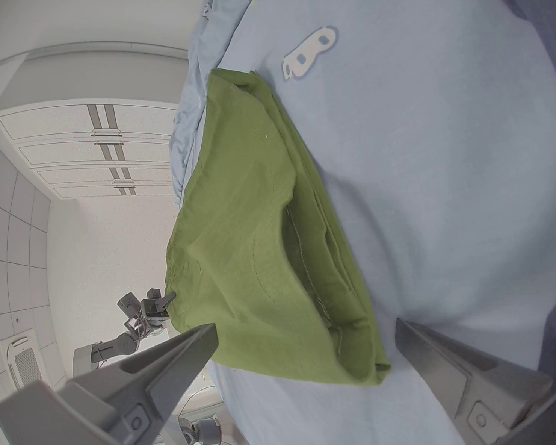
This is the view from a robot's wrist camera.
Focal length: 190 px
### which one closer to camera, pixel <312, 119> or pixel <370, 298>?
pixel <370, 298>

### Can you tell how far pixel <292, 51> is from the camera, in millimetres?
approx. 125 millimeters

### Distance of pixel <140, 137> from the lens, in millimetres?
approx. 1273 millimeters

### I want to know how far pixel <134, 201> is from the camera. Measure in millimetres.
approx. 2326 millimeters

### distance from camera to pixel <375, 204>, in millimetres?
approx. 75 millimeters

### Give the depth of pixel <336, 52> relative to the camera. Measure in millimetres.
approx. 88 millimeters

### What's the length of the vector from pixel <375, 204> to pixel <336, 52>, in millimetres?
approx. 93 millimeters

